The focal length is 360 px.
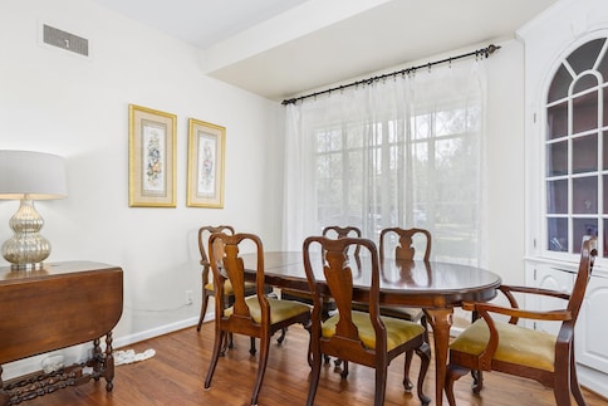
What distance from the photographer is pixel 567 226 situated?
8.16ft

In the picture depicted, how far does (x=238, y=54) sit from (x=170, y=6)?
2.18 ft

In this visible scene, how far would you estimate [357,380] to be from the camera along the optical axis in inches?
91.4

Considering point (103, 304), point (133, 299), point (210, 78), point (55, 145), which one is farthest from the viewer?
point (210, 78)

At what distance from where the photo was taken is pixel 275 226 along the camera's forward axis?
4.45m

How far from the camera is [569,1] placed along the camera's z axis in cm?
237

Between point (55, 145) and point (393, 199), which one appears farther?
point (393, 199)

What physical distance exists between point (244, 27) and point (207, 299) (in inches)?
99.5

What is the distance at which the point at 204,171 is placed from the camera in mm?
3612

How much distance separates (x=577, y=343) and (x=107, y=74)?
152 inches

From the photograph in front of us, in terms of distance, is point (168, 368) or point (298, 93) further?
point (298, 93)

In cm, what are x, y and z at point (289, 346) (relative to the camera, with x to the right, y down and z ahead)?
(-12, 118, 293)

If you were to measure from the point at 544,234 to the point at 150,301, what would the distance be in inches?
126

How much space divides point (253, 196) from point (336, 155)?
109 cm

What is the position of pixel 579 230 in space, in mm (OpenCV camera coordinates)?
(1830, 186, 2405)

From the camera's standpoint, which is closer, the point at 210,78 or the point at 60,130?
the point at 60,130

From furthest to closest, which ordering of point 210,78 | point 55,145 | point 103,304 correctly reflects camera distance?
point 210,78 → point 55,145 → point 103,304

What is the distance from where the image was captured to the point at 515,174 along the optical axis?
284cm

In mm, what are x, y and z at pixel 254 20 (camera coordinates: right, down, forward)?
(-431, -1569, 3100)

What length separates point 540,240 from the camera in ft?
8.70

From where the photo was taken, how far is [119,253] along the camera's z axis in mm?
2911

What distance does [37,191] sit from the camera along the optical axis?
6.67ft

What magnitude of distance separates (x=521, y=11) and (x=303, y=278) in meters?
2.37
